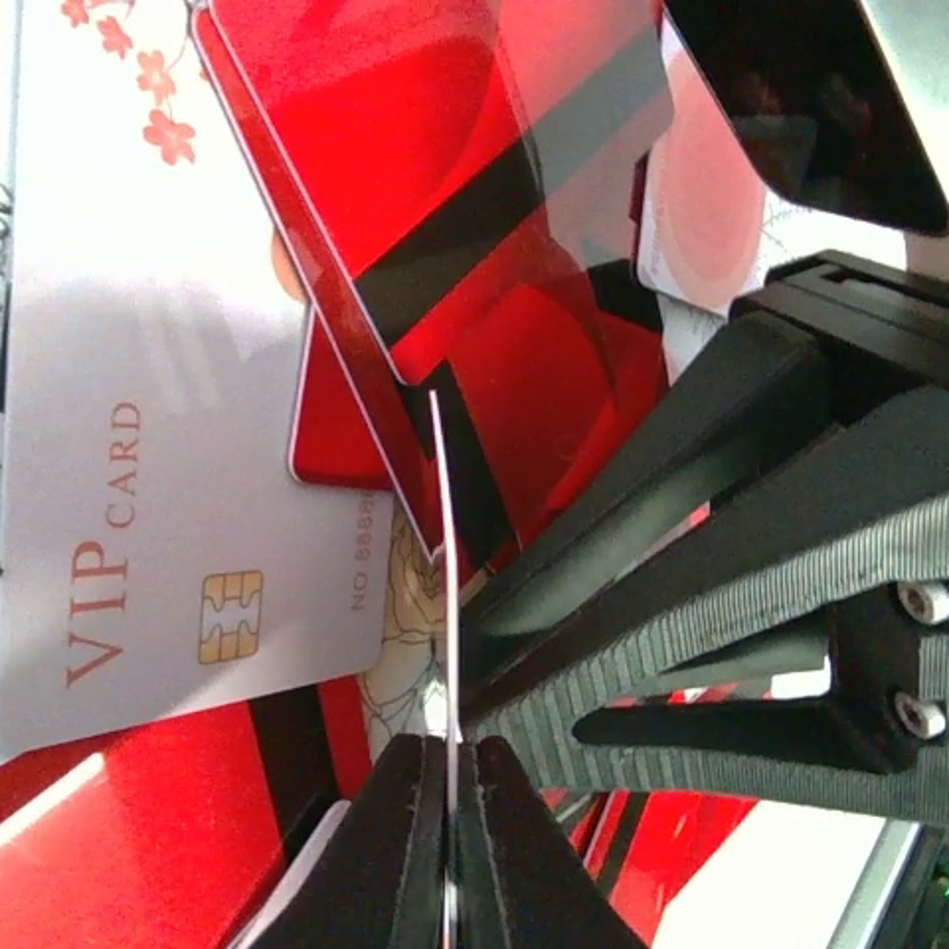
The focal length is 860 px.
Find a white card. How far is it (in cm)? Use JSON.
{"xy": [190, 568], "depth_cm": 10.2}
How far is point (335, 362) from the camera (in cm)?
11.2
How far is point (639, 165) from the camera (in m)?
0.158
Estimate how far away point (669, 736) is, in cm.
12.6
